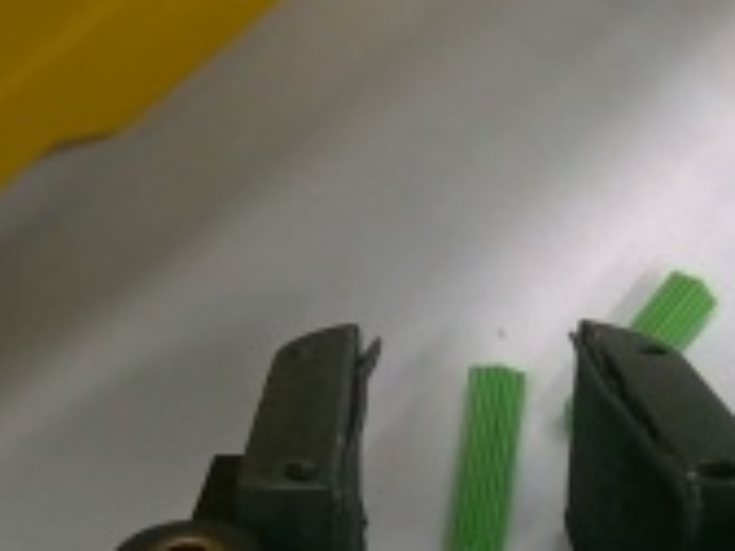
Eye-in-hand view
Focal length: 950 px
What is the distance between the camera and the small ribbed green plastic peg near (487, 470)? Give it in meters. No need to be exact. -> 0.12 m.
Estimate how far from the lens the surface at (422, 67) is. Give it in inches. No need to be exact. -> 5 in.
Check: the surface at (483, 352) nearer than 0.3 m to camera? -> Yes.
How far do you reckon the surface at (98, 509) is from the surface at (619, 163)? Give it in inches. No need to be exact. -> 3 in.
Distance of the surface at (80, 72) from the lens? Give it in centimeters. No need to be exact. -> 12 cm.
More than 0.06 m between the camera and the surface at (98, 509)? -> Yes.
